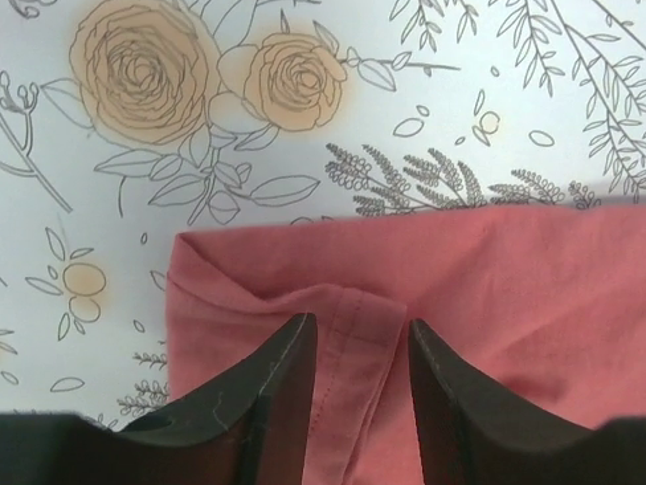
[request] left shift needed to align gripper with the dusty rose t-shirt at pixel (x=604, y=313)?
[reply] no
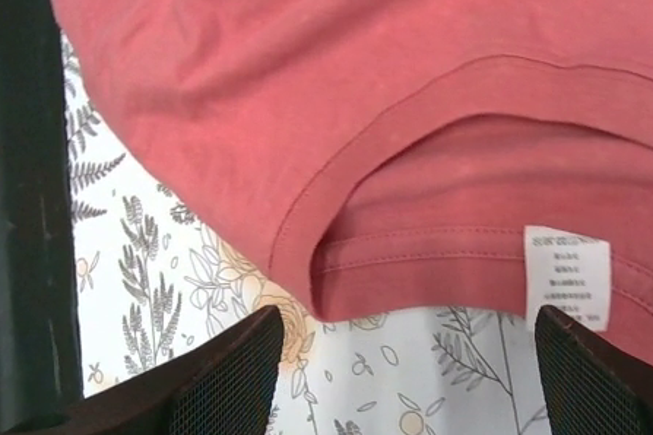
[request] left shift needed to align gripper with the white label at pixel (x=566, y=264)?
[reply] no
